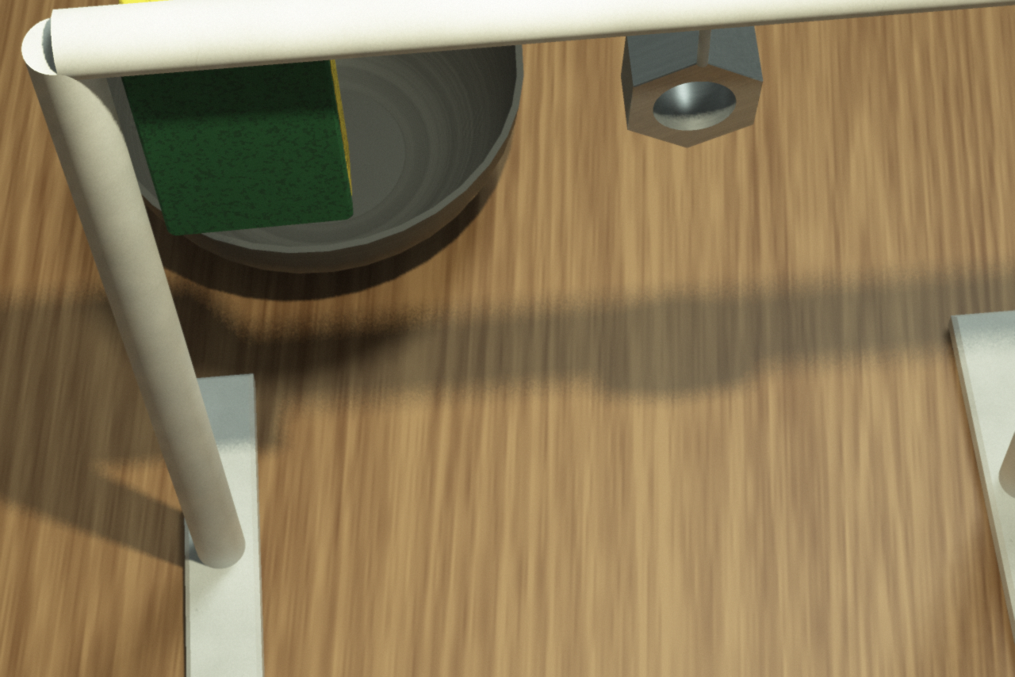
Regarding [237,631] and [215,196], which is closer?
[215,196]

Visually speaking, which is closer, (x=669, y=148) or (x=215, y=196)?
(x=215, y=196)

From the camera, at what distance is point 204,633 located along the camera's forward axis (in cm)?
88.7

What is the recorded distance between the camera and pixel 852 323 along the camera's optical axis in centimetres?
96.4

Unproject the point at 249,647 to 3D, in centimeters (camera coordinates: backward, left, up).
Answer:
(-88.4, 10.3, -12.3)

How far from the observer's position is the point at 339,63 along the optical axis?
1.030 metres

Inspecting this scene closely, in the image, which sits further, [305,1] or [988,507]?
[988,507]

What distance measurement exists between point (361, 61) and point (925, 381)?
0.297 meters

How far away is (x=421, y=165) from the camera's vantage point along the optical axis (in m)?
1.002

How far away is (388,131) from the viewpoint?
1014mm

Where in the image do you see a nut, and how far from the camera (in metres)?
(690,89), 0.681 metres

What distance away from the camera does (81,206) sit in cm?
66.8

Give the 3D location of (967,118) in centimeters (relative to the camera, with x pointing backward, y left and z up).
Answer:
(-101.6, -21.0, 10.0)

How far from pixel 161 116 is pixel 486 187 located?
37.2 centimetres

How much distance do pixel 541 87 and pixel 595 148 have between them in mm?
42

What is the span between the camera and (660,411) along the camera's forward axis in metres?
0.945

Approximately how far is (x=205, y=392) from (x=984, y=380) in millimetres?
328

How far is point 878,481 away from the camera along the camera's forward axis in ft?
3.041
